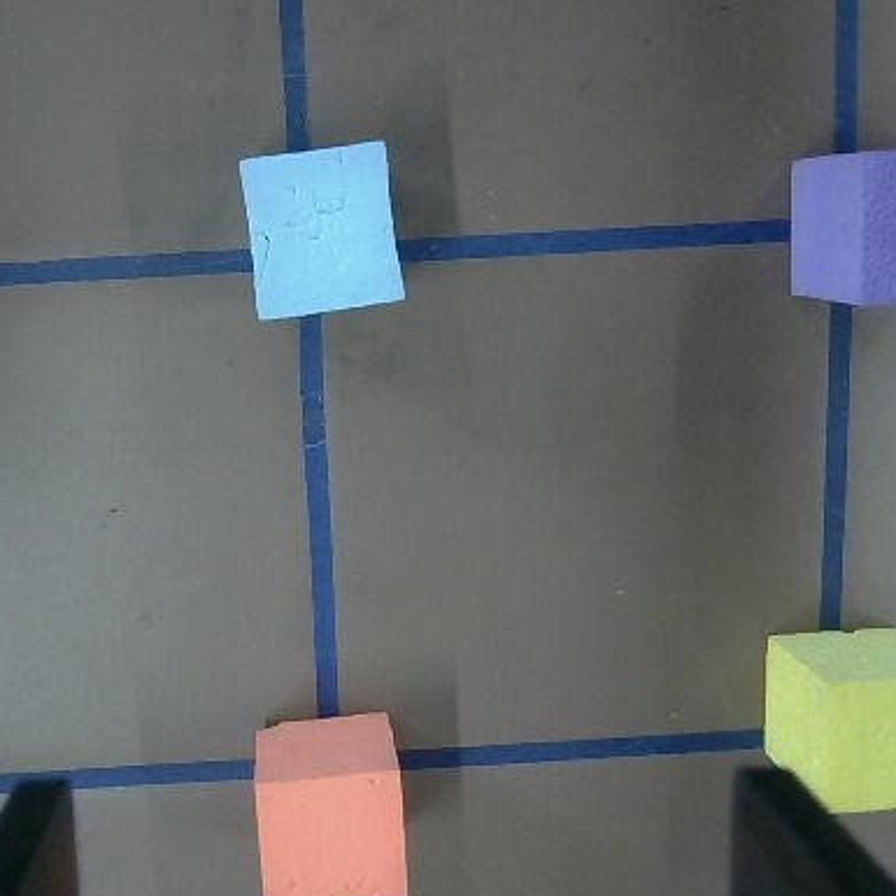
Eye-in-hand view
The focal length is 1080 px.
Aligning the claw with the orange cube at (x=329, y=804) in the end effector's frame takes 0.8 centimetres to the left and 13.5 centimetres down.
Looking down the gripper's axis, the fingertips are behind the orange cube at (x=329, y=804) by 28.2 centimetres.
